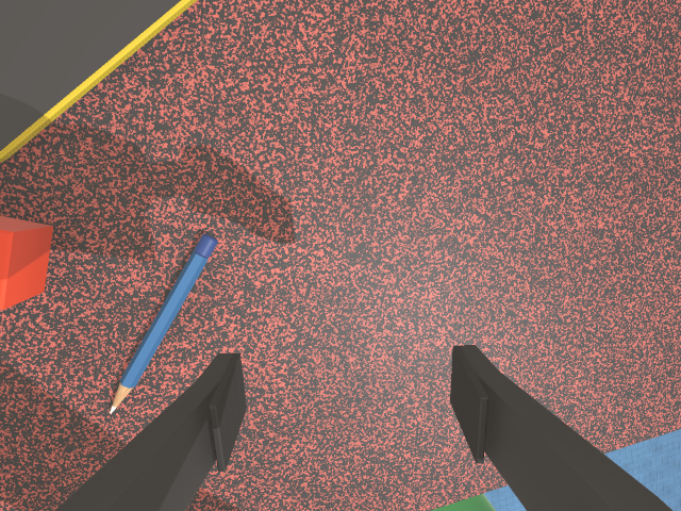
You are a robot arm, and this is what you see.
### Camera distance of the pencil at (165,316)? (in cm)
I'd estimate 22.6 cm.

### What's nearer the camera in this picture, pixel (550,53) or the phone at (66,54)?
Going with the phone at (66,54).

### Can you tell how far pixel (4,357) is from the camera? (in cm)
I'd say 22.2 cm.

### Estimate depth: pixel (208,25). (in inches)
I'd say 8.5 in.

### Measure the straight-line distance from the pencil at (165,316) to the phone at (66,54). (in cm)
Close to 14.3 cm.

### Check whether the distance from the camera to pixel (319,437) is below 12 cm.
no

